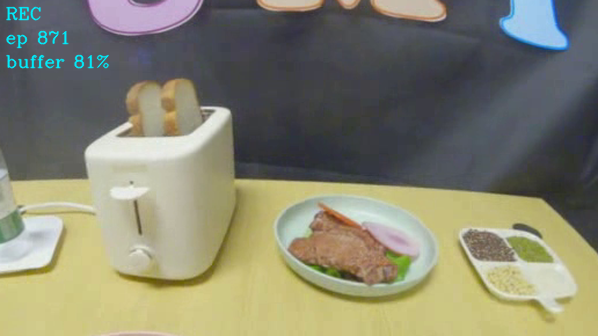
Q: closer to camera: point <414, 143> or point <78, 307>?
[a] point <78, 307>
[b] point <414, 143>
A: a
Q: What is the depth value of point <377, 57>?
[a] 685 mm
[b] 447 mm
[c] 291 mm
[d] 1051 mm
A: a
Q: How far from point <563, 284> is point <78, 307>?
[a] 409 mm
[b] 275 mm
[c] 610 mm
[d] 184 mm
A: c
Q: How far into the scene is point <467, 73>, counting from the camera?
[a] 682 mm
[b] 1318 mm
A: a
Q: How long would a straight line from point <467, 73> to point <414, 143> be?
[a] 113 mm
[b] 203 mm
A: b
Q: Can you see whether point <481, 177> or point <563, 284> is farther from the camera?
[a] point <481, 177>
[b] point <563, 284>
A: a
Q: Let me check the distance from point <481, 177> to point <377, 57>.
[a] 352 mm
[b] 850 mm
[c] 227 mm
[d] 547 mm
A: a
